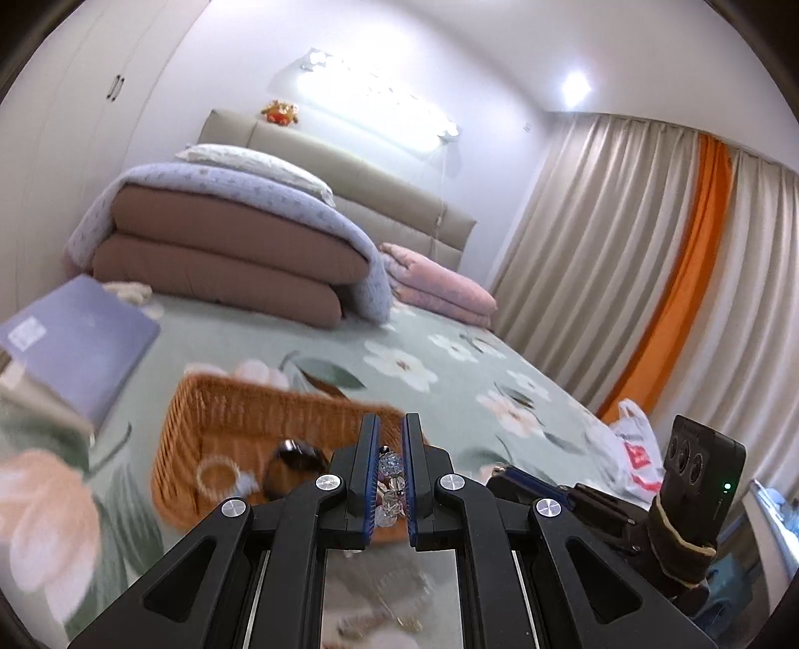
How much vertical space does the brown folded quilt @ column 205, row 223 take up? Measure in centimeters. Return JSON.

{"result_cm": 20.3}

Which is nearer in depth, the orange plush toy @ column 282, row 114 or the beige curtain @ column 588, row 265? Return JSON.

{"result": "orange plush toy"}

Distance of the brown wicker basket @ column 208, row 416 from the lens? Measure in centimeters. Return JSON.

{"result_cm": 29.2}

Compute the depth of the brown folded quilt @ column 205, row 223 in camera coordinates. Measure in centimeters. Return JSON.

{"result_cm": 50.2}

